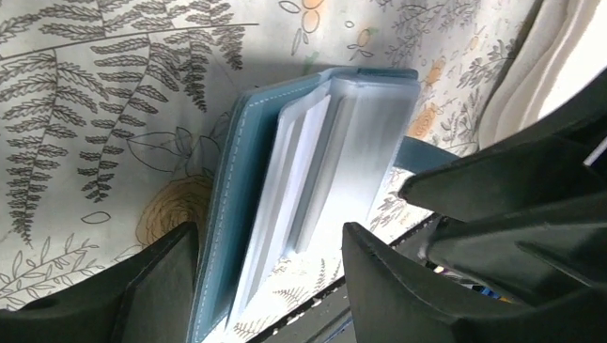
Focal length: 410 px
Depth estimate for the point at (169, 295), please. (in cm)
I'd say 10.6 centimetres.
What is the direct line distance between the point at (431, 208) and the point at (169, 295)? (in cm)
Approximately 14.9 centimetres.
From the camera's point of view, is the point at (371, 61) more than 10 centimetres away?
yes
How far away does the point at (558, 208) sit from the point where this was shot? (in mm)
Roughly 160 millimetres from the viewpoint.
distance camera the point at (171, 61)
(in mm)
About 120 millimetres.
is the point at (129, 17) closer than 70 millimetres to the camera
no
